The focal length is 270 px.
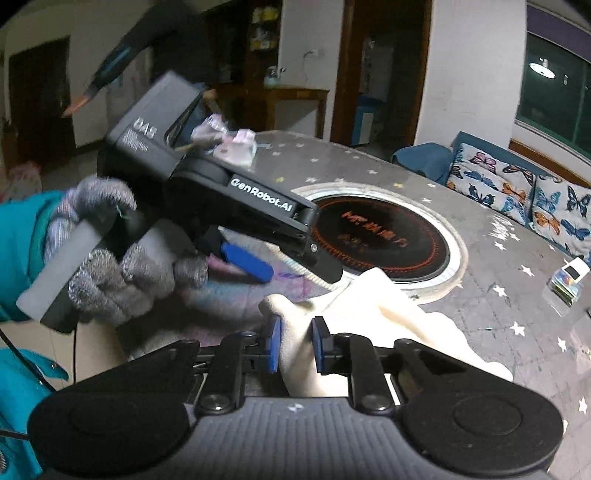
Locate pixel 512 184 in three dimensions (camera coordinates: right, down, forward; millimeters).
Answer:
(1464, -482, 1385)

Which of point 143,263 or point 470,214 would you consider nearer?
point 143,263

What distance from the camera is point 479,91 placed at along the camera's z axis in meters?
1.454

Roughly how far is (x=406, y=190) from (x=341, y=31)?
7.962ft

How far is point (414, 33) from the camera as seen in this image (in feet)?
8.020

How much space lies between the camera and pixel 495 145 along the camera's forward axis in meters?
1.510

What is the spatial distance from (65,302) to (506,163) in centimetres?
217.6

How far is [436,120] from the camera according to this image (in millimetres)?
1813

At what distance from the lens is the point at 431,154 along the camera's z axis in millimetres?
1452

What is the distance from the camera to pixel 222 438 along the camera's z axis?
4.4 centimetres

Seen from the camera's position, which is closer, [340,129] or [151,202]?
[151,202]

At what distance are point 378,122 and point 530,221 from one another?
2.587 meters

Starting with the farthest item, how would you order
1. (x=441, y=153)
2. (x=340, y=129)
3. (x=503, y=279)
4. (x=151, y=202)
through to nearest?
(x=340, y=129) > (x=441, y=153) > (x=503, y=279) > (x=151, y=202)

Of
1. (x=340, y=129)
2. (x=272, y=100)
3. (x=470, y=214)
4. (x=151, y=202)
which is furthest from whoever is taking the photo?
(x=340, y=129)

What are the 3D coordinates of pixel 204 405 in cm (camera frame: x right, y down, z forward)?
(-2.1, 3.4, 5.3)

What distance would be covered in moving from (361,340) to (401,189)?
1.700ft

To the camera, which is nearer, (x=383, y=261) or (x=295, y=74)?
(x=383, y=261)

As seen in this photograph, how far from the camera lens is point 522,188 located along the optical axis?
134.9cm

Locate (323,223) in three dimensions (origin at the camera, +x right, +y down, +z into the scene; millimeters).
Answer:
(41, -47, 405)

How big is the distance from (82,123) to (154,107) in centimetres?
475.9

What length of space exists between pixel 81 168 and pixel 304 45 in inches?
126.21

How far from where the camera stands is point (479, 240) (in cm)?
40.3

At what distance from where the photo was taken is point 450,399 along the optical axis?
5.0cm
